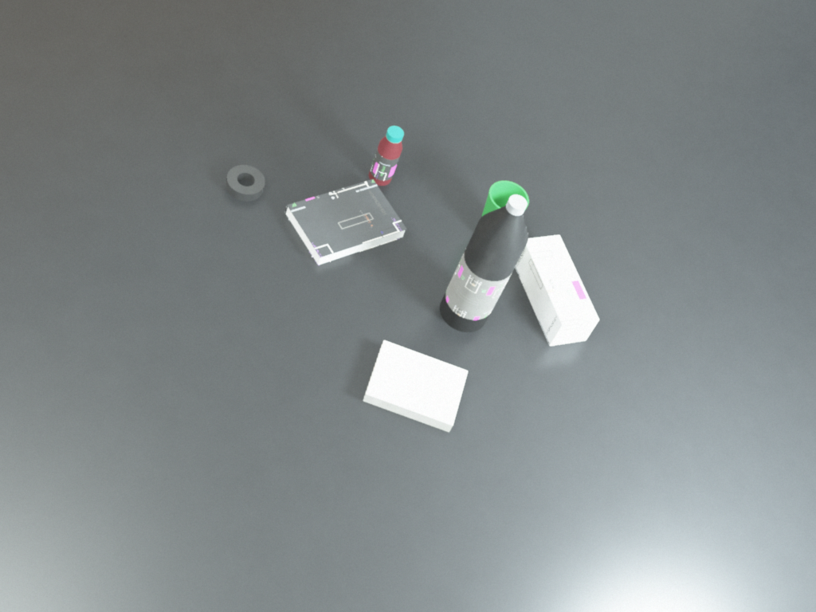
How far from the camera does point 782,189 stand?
2694 millimetres

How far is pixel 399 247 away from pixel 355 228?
0.09m

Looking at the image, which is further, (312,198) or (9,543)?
(312,198)

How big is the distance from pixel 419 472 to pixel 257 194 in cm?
59.9

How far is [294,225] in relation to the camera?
2.31 metres

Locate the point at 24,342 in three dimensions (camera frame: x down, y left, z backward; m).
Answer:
(0.058, 0.608, -2.038)

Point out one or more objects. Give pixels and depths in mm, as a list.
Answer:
- box [416, 386]: 2148 mm

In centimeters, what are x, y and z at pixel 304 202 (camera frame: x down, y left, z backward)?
(-18.6, 18.6, -231.5)

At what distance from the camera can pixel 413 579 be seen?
6.467 ft

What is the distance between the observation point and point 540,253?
2.33m

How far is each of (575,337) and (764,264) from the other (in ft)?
1.64

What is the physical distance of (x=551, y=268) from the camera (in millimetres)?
2312

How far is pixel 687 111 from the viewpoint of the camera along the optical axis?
275.9 centimetres

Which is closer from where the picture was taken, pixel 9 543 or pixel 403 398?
pixel 9 543

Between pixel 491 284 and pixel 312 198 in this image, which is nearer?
pixel 491 284

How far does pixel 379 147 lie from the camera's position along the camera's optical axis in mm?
2354

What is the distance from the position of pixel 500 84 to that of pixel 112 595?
1.35 meters

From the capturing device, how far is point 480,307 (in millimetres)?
2208
